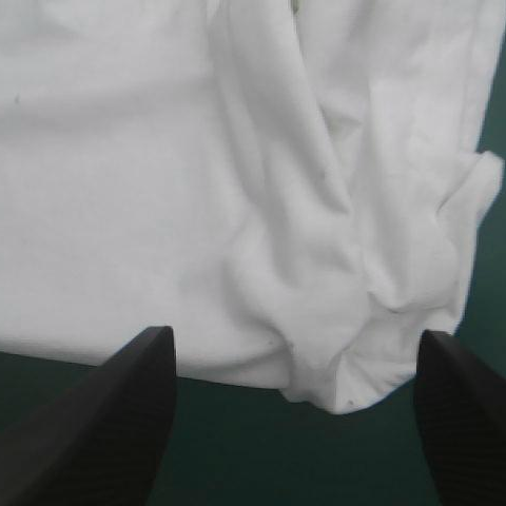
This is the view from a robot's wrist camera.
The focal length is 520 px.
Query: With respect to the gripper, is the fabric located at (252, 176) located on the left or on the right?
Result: left
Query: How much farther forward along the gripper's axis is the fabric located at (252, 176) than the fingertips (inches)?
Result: 6.4
